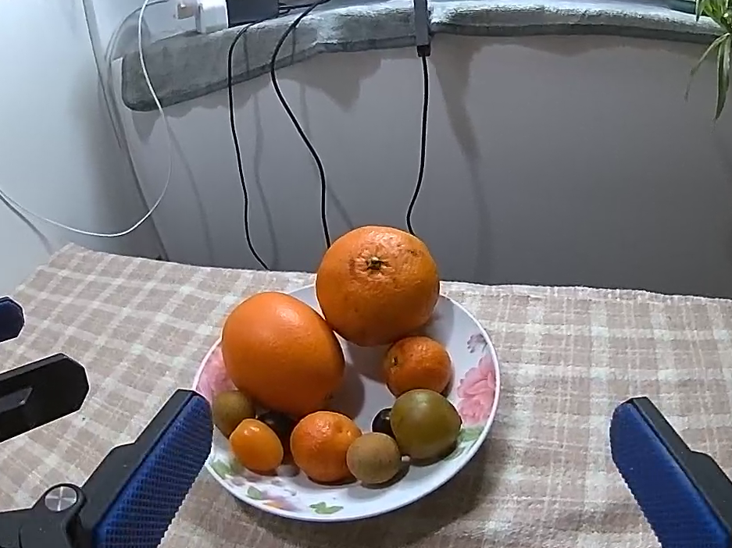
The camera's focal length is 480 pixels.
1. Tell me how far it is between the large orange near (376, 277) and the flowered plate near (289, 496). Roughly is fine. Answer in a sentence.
As the crow flies, the large orange near (376, 277) to the flowered plate near (289, 496) is 124 mm.
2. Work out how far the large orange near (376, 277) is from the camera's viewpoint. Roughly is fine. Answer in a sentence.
The range from the camera to the large orange near (376, 277) is 261 mm.
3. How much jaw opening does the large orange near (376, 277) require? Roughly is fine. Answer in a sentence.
Edge to edge, the large orange near (376, 277) spans 69 mm.
